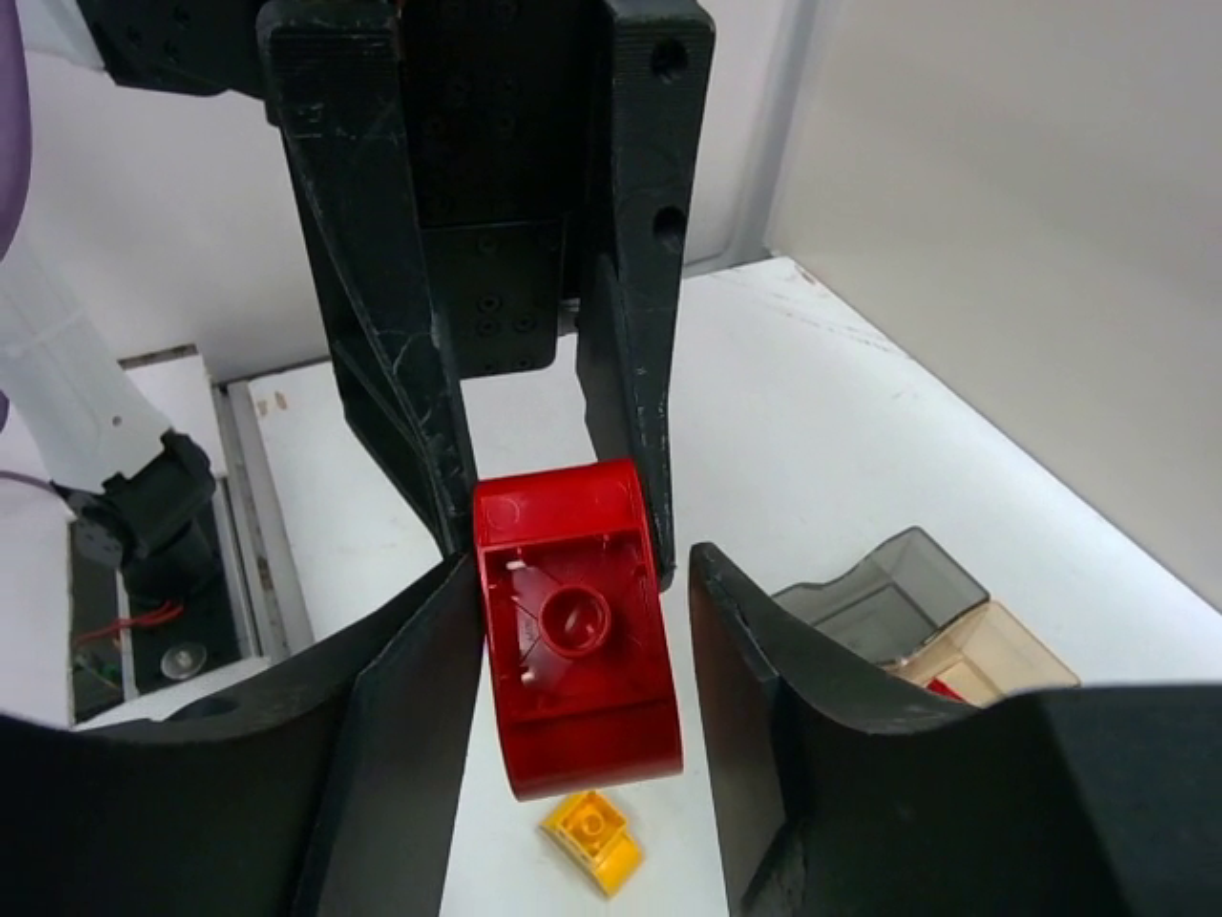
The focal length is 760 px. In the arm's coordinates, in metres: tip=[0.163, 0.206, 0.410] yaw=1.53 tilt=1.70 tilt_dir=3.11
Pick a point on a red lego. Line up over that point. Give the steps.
Red lego: pixel (587, 711)
Where the gripper would land: (588, 561)
Offset right in the image ≈ 0.001 m
Offset up in the image ≈ -0.027 m
Image right, in the arm's axes = (cos(yaw), sin(yaw)) = (cos(1.53), sin(1.53)) = (0.041, 0.999)
Image up, in the arm's axes = (-sin(yaw), cos(yaw)) = (-0.999, 0.041)
Move = offset right × image right + offset up × image up = 0.001 × (0.041, 0.999) + (-0.027) × (-0.999, 0.041) = (0.027, 0.000) m
Goal = tip + move = (0.163, 0.206) + (0.027, 0.000) = (0.190, 0.206) m
Length of the move = √(0.027² + 0.000²) = 0.027 m
Lined up to begin with (within 0.02 m)? 0.027 ≥ 0.02, so no
